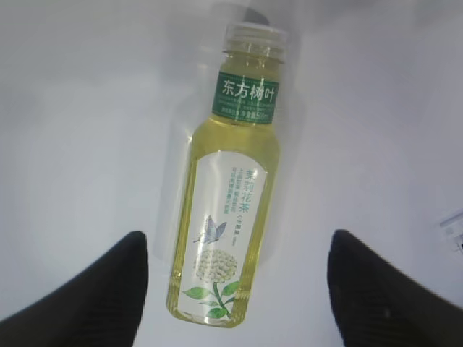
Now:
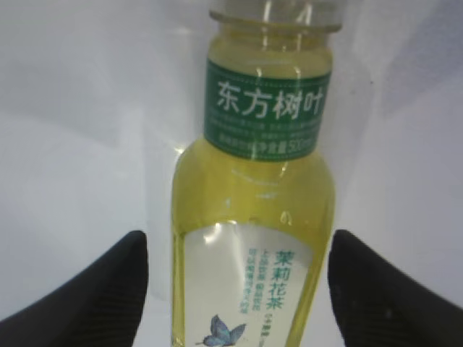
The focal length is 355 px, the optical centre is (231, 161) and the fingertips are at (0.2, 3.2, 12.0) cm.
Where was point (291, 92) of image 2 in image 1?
[258, 86]
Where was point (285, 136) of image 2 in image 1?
[255, 109]
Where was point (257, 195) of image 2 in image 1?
[238, 137]
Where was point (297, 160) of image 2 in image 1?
[260, 124]
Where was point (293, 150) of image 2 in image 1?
[258, 118]
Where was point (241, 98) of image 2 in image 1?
[234, 87]
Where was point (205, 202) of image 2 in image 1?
[211, 141]
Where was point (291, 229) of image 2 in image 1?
[256, 157]
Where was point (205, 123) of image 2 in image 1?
[214, 105]
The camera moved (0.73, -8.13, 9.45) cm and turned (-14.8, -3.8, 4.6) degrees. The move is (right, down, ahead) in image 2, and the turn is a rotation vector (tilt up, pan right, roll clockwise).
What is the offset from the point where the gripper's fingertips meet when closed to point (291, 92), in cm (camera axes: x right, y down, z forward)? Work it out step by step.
Same point in image 1: (258, 86)
Lens distortion: small
Without the rotation = (258, 86) rotated by (14.8, 3.8, -4.6) degrees = (275, -22)
Disparity in y = -22 - 92 = -114 px
Pixels from centre = -22 - 161 = -183 px
Depth = (focal length * move down - pixels from centre * move ahead) / disparity = (355 * (-8.13) - (-183) * 9.45) / (-114) = (-2886.15 - (-1729.35)) / (-114) = -1156.8 / (-114) = 10.1 cm
Right of the camera = (x - centre x) * depth / focal length = (291 - 231) * 10.1 / 355 = 1.7 cm
Down from the camera = (y - centre y) * depth / focal length = (92 - 161) * 10.1 / 355 = -2.0 cm
From the fingertips = (right, down, depth) - fingertips = (1.7, -2.0, 10.1) - (0.2, 3.2, 12.0) = (1.5, -5.2, -1.9) cm
Would closing now pinch that exact spot? no
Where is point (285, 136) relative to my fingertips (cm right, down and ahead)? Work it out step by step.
Same point in image 1: (255, 109)
Lens distortion: small
Without the rotation = (255, 109) rotated by (14.8, 3.8, -4.6) degrees = (273, 6)
Disparity in y = 6 - 136 = -130 px
Pixels from centre = 6 - 161 = -155 px
Depth = (focal length * move down - pixels from centre * move ahead) / disparity = (355 * (-8.13) - (-155) * 9.45) / (-130) = (-2886.15 - (-1464.75)) / (-130) = -1421.4 / (-130) = 10.9 cm
Right of the camera = (x - centre x) * depth / focal length = (285 - 231) * 10.9 / 355 = 1.7 cm
Down from the camera = (y - centre y) * depth / focal length = (136 - 161) * 10.9 / 355 = -0.8 cm
From the fingertips = (right, down, depth) - fingertips = (1.7, -0.8, 10.9) - (0.2, 3.2, 12.0) = (1.5, -4.0, -1.1) cm
Would closing now pinch that exact spot? no
